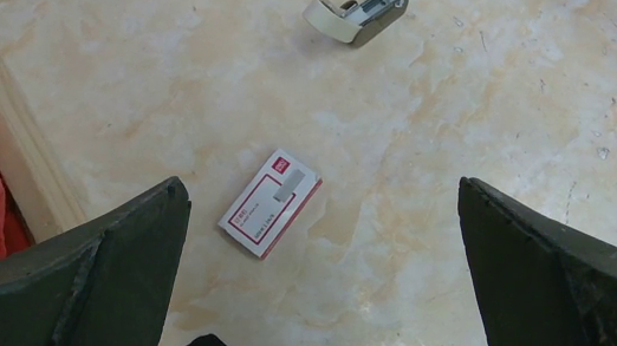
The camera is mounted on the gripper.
1. Q: lateral offset of the red-and-white box at (x=284, y=184) from the end effector's fingertips.
(1) 2.7 centimetres to the left
(2) 2.7 centimetres to the right
1
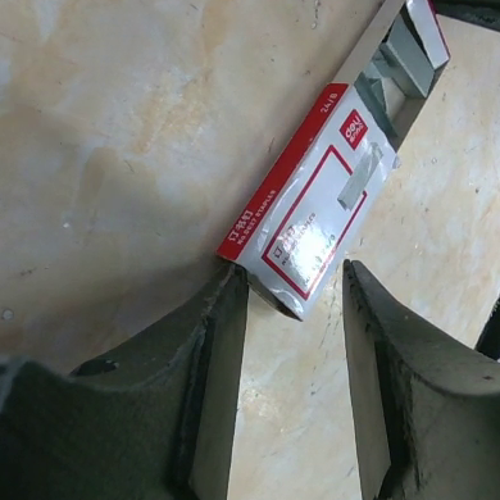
2. Q: lateral offset of the box at (x=291, y=235) from the end effector's fingertips.
0.1 centimetres to the left
